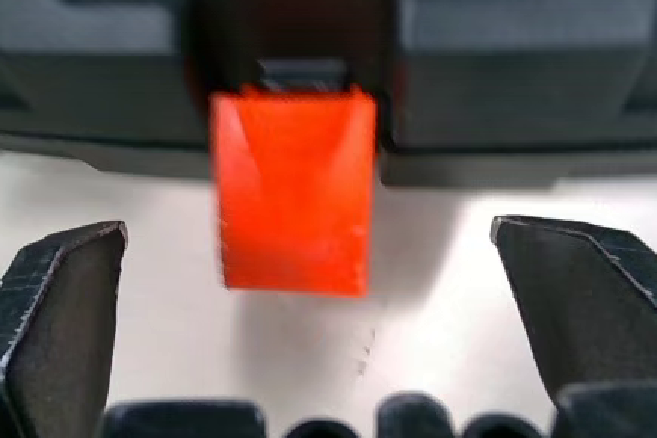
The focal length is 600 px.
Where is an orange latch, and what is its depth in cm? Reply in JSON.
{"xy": [293, 153], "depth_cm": 10.2}
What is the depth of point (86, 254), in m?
0.09
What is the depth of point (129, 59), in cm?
10.9
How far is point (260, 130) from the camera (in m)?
0.10
